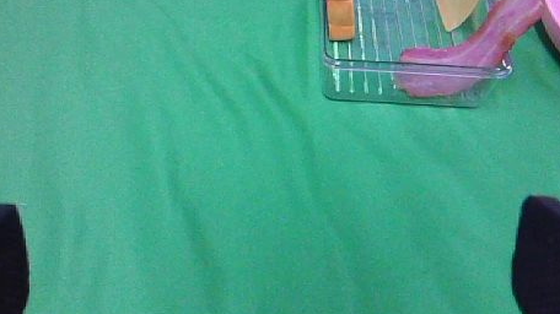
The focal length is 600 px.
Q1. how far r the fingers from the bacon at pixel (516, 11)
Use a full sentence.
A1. The distance from the fingertips to the bacon at pixel (516, 11) is 0.364 m.

